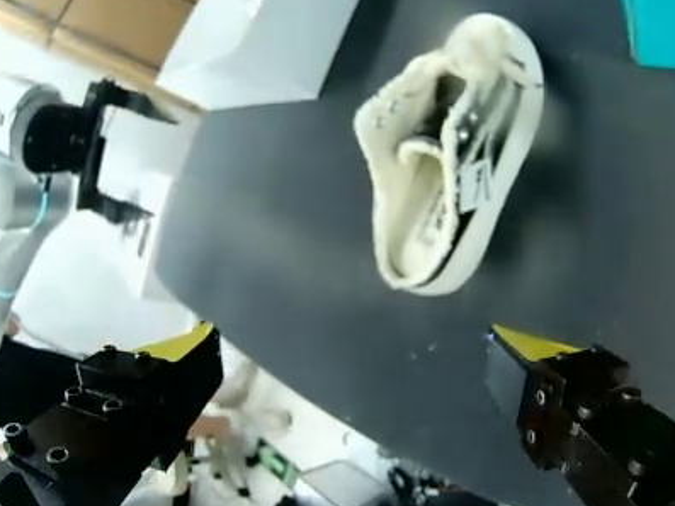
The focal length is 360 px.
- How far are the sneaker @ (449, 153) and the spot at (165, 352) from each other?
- Around 190 mm
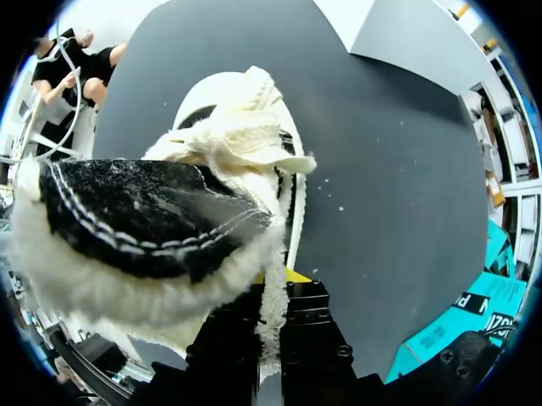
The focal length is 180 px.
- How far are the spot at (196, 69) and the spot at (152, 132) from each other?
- Around 88 mm
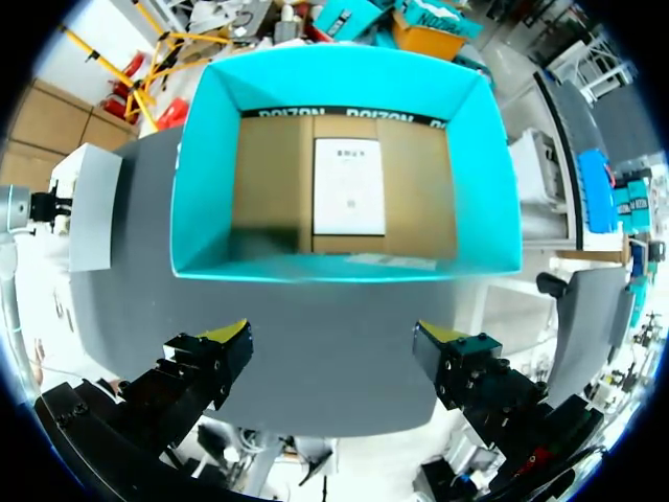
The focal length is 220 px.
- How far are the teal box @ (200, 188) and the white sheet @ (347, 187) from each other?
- Around 221 mm
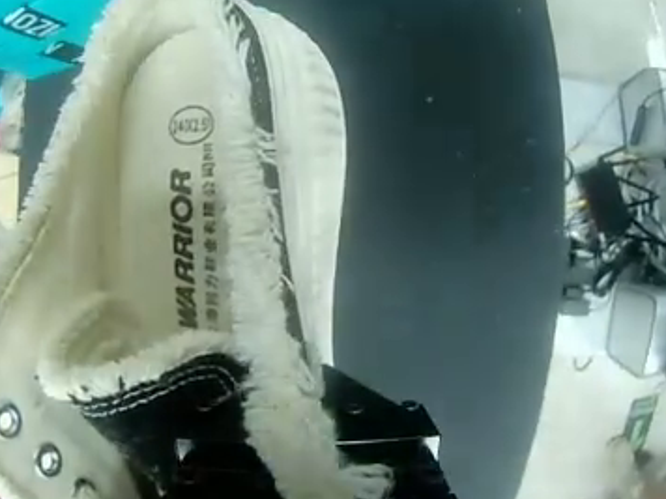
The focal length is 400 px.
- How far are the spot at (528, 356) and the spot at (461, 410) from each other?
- Around 88 mm
